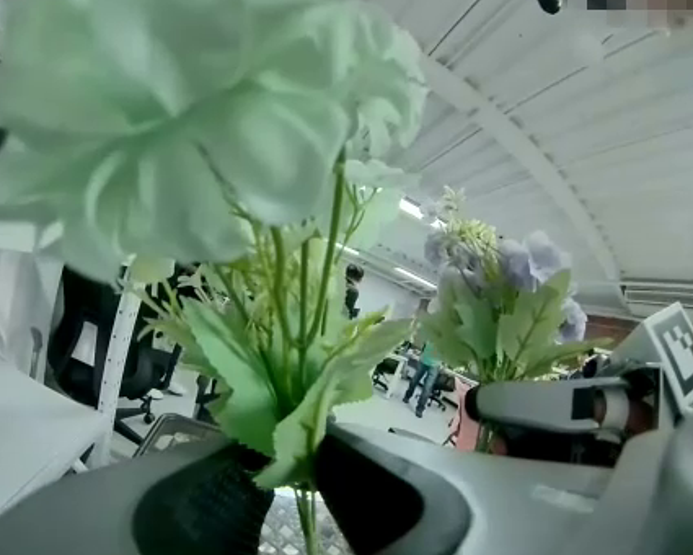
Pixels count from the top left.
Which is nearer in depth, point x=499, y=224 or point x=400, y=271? That would be point x=499, y=224.
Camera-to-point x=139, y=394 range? 67.3 cm.
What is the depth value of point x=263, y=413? Around 8.2 cm.
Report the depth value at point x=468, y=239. It's roughly 21.7 cm from the lens.
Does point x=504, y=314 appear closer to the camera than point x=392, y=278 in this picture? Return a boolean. True
